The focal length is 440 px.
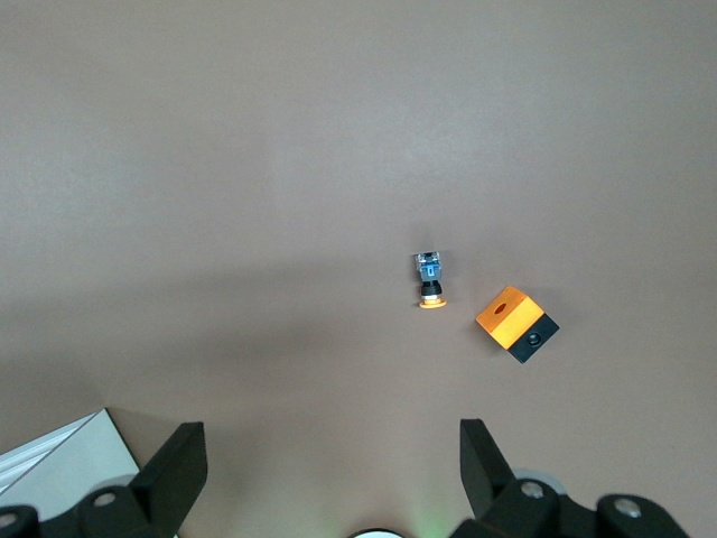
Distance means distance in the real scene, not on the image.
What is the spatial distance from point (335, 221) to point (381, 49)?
0.238 m

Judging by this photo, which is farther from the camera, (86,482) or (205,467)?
(86,482)

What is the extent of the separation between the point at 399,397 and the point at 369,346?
9.5 cm

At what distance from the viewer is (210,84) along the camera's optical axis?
0.584 m

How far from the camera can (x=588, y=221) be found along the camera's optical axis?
624 mm

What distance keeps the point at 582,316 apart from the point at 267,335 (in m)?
0.474

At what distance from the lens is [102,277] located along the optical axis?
0.630 meters

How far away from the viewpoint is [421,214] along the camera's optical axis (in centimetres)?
62.0

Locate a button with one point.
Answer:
[378,535]

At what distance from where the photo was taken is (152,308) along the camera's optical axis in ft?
2.097

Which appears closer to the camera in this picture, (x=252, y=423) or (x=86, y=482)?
(x=86, y=482)

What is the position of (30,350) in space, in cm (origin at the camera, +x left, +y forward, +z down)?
(49.9, 64.8, 12.0)

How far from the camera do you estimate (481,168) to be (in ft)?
2.000

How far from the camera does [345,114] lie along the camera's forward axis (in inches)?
23.38

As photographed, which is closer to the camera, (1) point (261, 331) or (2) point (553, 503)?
(2) point (553, 503)

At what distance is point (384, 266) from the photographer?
633mm

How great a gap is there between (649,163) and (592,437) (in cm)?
42.9

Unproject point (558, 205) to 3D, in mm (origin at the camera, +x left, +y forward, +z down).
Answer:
(-283, 619, -93)
